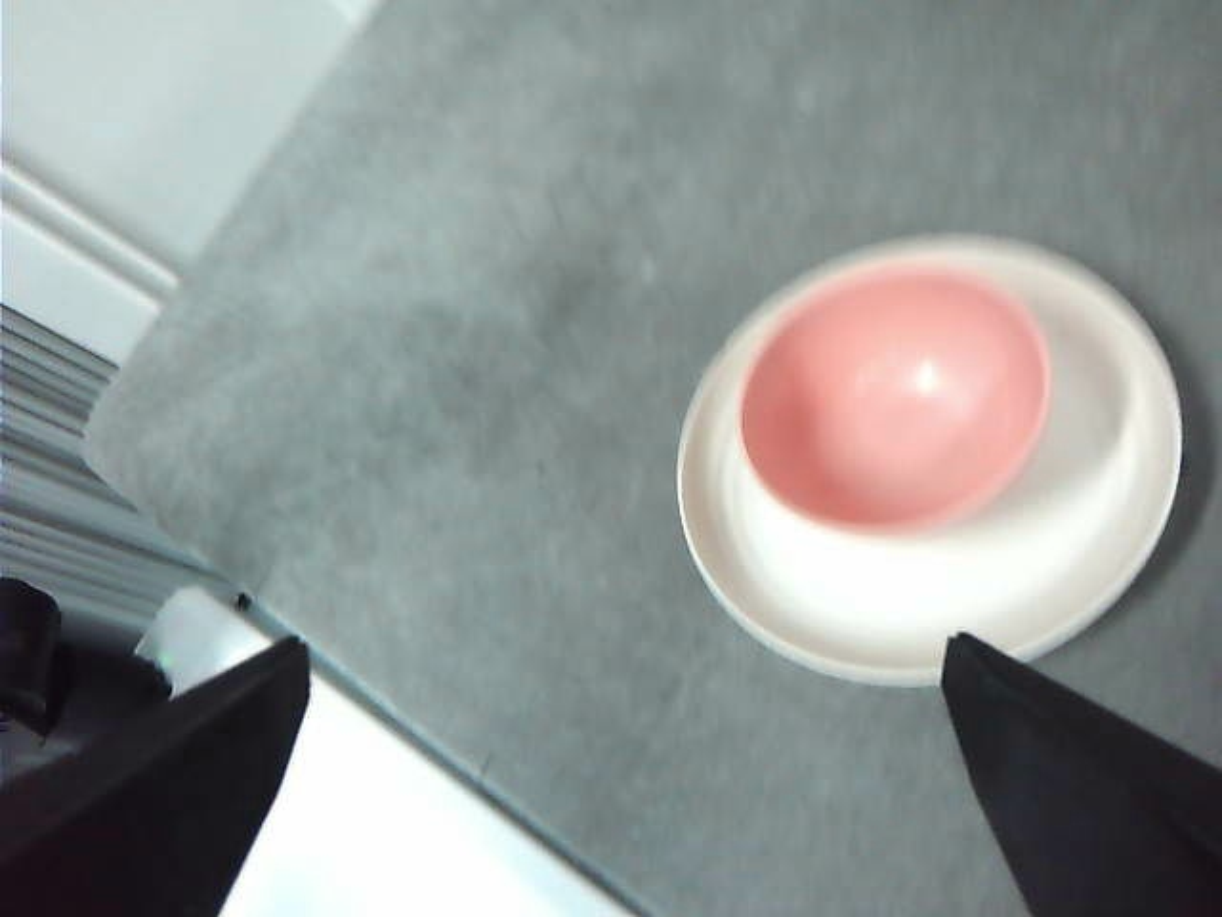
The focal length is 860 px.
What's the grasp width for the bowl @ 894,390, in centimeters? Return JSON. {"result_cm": 11.9}
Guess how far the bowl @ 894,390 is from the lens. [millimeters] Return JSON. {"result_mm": 401}
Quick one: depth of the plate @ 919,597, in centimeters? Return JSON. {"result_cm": 35.3}
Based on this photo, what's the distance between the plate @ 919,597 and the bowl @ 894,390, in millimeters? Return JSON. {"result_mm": 100}
